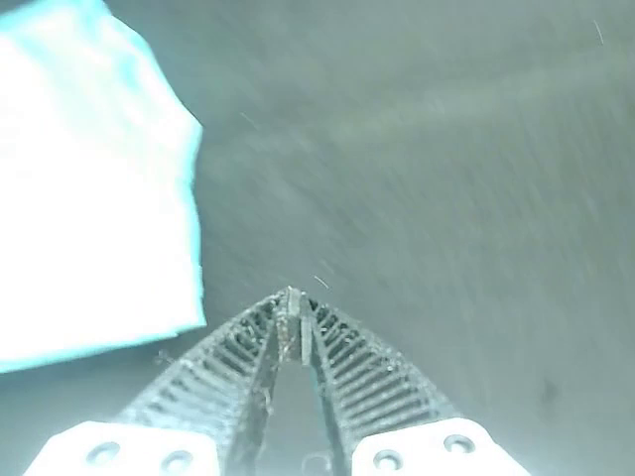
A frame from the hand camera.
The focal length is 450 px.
Where along the depth axis is point (385,126), counting from the camera? Report lengths in centimetres.
22.6

How far is the teal shirt at (89,198) located from point (502,52)? Report lengths in centimetres.
21.5

Quick one: depth of the teal shirt at (89,198)? Report lengths in centimetres.
21.3

depth of point (19,258)
Report lengths in centimetres.
20.9

